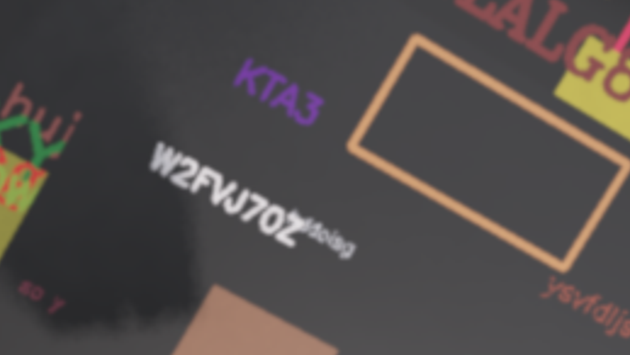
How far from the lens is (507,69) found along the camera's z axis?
5.12 inches

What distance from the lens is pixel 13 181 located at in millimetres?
123

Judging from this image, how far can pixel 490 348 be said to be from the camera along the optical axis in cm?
13.6

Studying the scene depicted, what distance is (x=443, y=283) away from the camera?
13.3 centimetres

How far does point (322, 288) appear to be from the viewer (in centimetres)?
13.1
